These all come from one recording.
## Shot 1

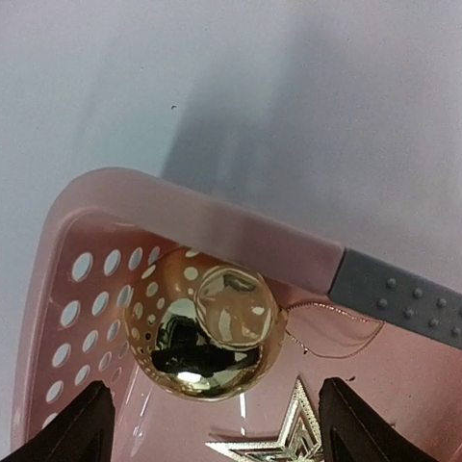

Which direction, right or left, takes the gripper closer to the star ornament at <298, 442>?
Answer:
right
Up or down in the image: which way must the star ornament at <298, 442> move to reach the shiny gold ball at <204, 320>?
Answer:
up
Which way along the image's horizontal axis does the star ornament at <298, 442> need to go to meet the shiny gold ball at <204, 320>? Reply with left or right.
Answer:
left
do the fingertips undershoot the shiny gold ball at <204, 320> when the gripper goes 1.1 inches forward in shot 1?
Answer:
nope
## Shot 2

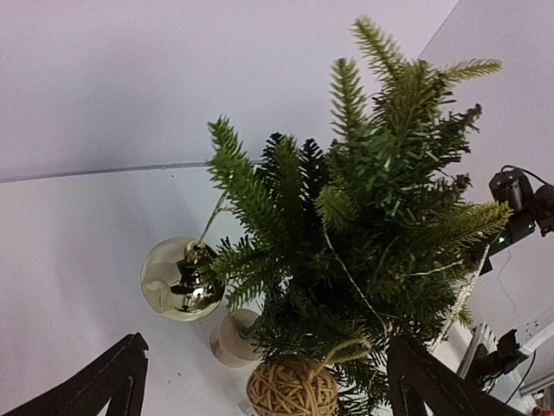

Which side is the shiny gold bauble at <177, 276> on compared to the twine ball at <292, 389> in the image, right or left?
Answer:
left
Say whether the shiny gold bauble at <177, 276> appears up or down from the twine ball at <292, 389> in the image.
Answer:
up
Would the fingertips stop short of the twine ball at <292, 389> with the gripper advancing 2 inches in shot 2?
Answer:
nope
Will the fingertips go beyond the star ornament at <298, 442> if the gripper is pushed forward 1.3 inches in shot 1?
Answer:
yep
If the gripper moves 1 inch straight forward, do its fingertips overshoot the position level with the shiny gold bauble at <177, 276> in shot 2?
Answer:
nope
